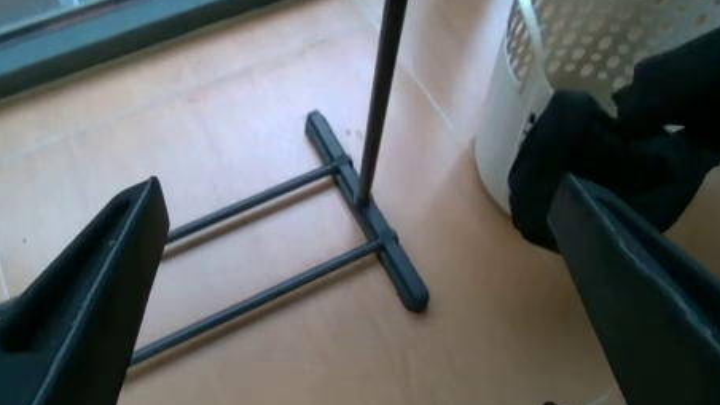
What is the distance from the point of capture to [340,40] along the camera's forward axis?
3.307 feet

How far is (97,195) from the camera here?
826 mm

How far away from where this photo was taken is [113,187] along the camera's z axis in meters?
0.835

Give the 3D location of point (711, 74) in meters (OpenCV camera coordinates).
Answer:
(0.365, -0.134, 0.572)

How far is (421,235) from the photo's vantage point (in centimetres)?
85.6

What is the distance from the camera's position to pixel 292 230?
833 mm

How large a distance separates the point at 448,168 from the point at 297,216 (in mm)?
275

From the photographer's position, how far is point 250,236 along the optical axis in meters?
0.822

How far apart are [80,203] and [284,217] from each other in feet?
1.083

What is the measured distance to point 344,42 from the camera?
1.008m

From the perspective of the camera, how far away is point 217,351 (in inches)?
29.06

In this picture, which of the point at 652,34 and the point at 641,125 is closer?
the point at 641,125

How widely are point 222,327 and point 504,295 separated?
432mm

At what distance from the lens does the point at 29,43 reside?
2.891 feet

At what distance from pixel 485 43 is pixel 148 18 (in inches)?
24.96

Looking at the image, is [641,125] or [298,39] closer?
[641,125]

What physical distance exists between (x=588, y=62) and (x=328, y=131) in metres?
0.460

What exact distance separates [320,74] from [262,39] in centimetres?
13.7

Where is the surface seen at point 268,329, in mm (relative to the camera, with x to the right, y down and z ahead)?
(-135, 186, 761)

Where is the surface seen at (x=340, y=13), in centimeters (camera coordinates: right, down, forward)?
(-4.0, -37.0, 103.4)
